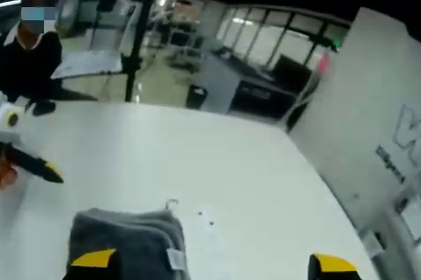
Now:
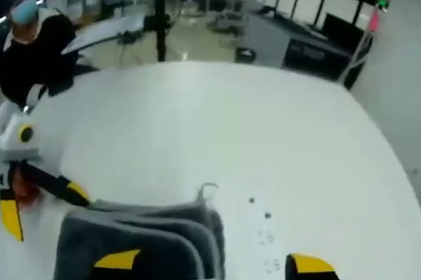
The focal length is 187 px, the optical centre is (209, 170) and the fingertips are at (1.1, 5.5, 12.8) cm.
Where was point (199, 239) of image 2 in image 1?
[172, 233]
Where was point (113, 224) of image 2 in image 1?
[113, 221]
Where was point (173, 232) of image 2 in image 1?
[154, 227]
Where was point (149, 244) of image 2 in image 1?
[139, 233]
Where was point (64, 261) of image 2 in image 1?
[75, 247]
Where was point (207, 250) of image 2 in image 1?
[178, 241]
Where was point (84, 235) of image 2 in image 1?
[93, 228]
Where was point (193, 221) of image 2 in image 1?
[165, 221]
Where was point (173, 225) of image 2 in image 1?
[152, 223]
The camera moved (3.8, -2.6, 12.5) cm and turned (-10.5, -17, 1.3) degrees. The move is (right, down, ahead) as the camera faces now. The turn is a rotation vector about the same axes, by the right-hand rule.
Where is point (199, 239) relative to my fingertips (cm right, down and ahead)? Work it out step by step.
Same point in image 1: (172, 233)
Lens distortion: small
Without the rotation = (172, 233) rotated by (10.5, 17, -1.3) degrees = (230, 196)
Disparity in y = 196 - 239 = -43 px
Pixels from centre = 196 - 170 = 26 px
Depth = (focal length * move down - pixels from centre * move ahead) / disparity = (187 * (-2.6) - 26 * 12.5) / (-43) = (-486.2 - 325) / (-43) = -811.2 / (-43) = 18.9 cm
Right of the camera: about -1.1 cm
Down from the camera: about 7.3 cm
Offset = (right, down, depth) - fingertips = (-1.1, 7.3, 18.9) - (1.1, 5.5, 12.8) = (-2.2, 1.8, 6.1) cm
Would closing now pinch that exact spot? no
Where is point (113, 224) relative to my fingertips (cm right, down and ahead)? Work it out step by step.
Same point in image 1: (113, 221)
Lens distortion: significant, but it mostly cancels in the depth
Without the rotation = (113, 221) rotated by (10.5, 17, -1.3) degrees = (178, 184)
Disparity in x = 178 - 113 = 65 px
Pixels from centre = 178 - 209 = -31 px
Depth = (focal length * move right - pixels from centre * move ahead) / disparity = (187 * 3.8 - (-31) * 12.5) / 65 = (710.6 - (-387.5)) / 65 = 1098.1 / 65 = 16.9 cm
Right of the camera: about -10.0 cm
Down from the camera: about 5.5 cm
Offset = (right, down, depth) - fingertips = (-10.0, 5.5, 16.9) - (1.1, 5.5, 12.8) = (-11.1, 0.0, 4.1) cm
Would closing now pinch that exact spot? no
